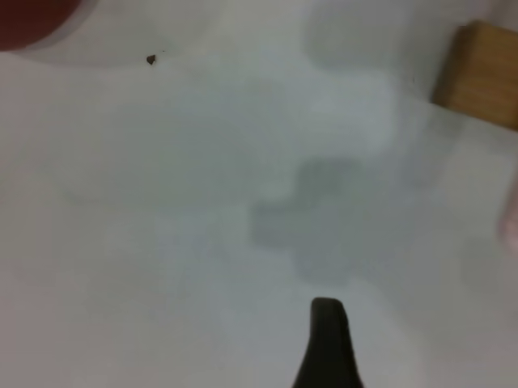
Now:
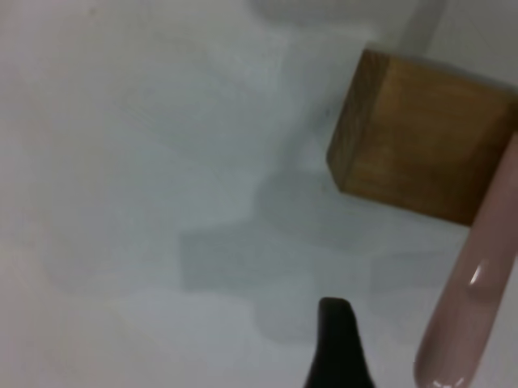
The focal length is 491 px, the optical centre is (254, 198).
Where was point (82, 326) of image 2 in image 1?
[228, 232]
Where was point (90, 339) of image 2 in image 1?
[232, 242]
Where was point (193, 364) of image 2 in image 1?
[305, 267]
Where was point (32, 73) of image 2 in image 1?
[221, 46]
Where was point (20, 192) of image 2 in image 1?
[200, 129]
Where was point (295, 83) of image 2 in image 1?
[398, 56]
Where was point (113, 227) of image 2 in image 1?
[259, 157]
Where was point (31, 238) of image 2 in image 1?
[202, 162]
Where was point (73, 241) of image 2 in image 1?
[230, 166]
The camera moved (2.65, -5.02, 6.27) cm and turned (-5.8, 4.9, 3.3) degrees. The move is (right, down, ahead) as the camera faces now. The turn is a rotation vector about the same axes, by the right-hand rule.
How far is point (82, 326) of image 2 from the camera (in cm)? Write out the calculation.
Match in image 1: (228, 232)
Lens distortion: small
Corrected for the turn = (228, 232) rotated by (5.8, -4.9, -3.3) degrees = (186, 185)
Parallax in y = 185 - 326 = -141 px
Pixels from centre = 185 - 198 = -13 px
Depth = (focal length × move down - pixels from centre × move ahead) / parallax = (491 × (-5.02) - (-13) × 6.27) / (-141) = (-2464.82 - (-81.51)) / (-141) = -2383.31 / (-141) = 16.9 cm
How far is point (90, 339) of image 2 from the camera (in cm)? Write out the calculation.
Match in image 1: (232, 242)
Lens distortion: small
Corrected for the turn = (232, 242) rotated by (5.8, -4.9, -3.3) degrees = (191, 195)
Parallax in y = 195 - 339 = -144 px
Pixels from centre = 195 - 198 = -3 px
Depth = (focal length × move down - pixels from centre × move ahead) / parallax = (491 × (-5.02) - (-3) × 6.27) / (-144) = (-2464.82 - (-18.81)) / (-144) = -2446.01 / (-144) = 17.0 cm
